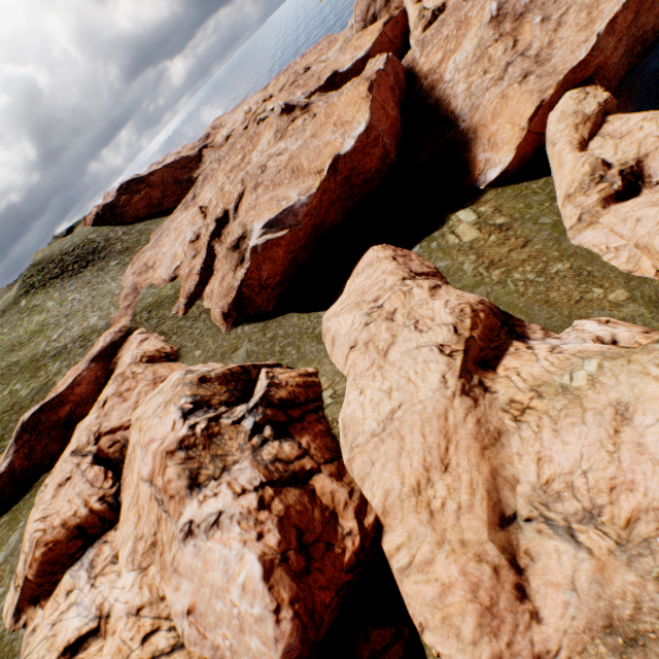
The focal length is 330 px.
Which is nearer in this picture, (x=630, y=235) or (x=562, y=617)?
(x=562, y=617)

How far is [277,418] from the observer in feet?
54.7

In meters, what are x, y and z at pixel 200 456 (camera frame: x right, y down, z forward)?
(-6.08, 5.98, 15.49)

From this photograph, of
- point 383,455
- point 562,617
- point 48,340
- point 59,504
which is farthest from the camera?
point 48,340

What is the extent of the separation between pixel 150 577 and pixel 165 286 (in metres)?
29.9

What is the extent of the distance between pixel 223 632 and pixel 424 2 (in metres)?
74.9

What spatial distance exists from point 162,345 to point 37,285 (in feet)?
123

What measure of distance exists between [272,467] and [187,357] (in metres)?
18.0

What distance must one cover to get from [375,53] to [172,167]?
41.1m

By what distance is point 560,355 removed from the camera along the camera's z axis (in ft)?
48.5

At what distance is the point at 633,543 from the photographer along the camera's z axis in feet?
33.8

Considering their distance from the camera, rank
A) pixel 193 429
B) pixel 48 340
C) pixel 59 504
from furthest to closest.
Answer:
pixel 48 340 > pixel 59 504 > pixel 193 429

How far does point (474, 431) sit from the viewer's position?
14.5 meters

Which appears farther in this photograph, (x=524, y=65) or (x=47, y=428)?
(x=524, y=65)

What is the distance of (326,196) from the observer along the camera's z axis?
30.2 m

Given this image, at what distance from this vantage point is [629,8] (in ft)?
82.9

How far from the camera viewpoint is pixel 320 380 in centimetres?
2184

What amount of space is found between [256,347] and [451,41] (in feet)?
143

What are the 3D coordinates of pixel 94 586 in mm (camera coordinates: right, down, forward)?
(-11525, 12585, 16141)

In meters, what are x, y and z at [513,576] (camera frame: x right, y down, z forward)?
(6.55, 8.78, 11.73)

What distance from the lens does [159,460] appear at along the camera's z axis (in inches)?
634

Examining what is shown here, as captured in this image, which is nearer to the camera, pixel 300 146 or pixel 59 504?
pixel 59 504

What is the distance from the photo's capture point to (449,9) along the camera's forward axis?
40.5 metres
